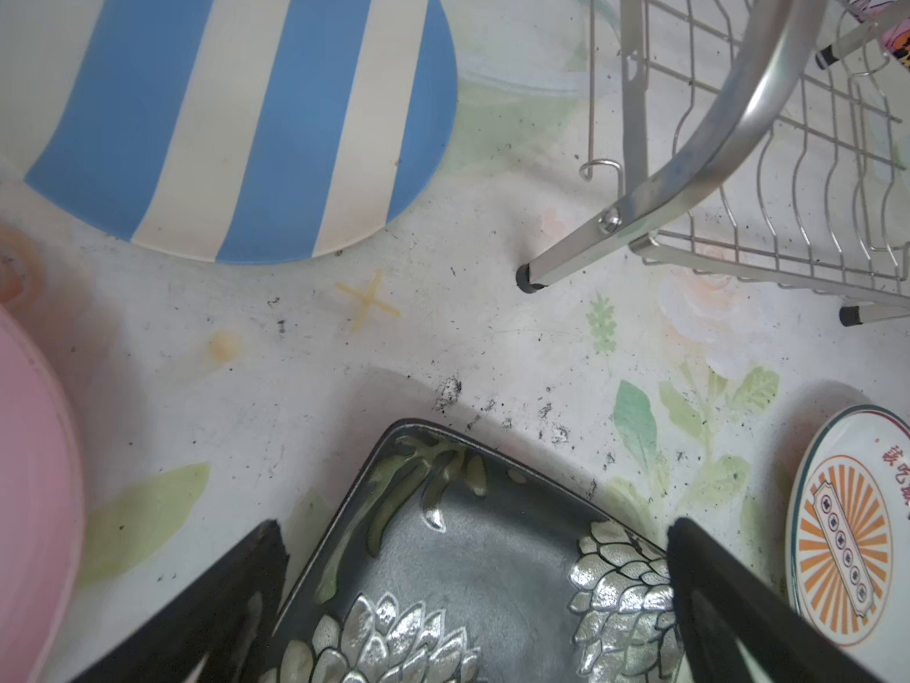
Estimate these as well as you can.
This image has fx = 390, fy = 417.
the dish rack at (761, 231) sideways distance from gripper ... Right by 0.22 m
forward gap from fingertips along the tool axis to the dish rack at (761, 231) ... 0.24 m
